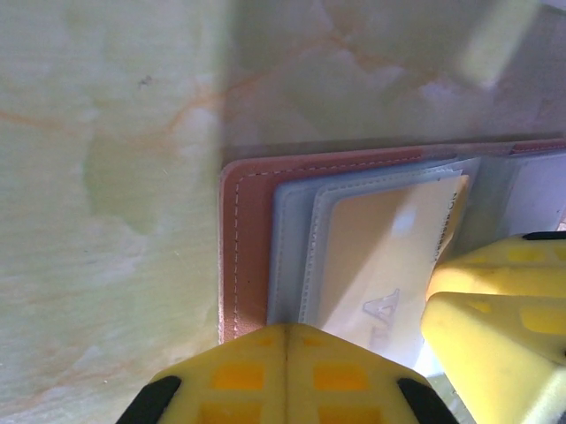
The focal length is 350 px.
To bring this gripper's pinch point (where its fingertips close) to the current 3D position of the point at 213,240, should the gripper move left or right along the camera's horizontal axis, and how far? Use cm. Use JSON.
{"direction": "left", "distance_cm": 1.7}

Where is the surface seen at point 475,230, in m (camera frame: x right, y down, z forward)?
(0.068, 0.006, 0.121)

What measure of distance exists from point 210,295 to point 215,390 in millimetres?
28

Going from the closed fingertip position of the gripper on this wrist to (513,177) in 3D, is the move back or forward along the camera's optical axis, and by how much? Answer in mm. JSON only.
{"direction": "forward", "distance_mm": 18}

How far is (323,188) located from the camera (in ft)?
0.267

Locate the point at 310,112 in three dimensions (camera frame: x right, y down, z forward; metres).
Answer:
(0.006, -0.022, 0.079)

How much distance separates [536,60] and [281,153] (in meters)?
0.096

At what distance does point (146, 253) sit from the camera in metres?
0.072

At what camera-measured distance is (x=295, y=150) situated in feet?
0.264

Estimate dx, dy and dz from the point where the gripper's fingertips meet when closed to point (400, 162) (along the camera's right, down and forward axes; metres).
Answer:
(0.031, -0.044, 0.001)

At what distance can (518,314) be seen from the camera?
0.086 metres

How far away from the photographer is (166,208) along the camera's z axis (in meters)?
0.071

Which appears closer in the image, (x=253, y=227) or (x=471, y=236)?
(x=253, y=227)

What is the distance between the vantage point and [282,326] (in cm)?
8.7

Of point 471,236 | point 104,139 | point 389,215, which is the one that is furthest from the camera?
point 471,236

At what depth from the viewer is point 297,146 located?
8.0 cm

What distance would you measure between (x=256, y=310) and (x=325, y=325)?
2.2 cm

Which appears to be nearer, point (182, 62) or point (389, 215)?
point (182, 62)

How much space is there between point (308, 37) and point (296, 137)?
0.068 ft

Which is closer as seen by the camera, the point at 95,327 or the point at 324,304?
the point at 95,327

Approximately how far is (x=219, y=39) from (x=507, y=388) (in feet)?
0.326

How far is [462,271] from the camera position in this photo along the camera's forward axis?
11.1cm

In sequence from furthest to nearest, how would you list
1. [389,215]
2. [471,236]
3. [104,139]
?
[471,236] → [389,215] → [104,139]

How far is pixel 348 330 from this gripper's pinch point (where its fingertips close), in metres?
0.023

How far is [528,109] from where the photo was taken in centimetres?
12.1

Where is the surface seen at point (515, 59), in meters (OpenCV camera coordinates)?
(0.072, -0.047, 0.107)

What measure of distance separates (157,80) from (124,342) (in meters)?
0.057
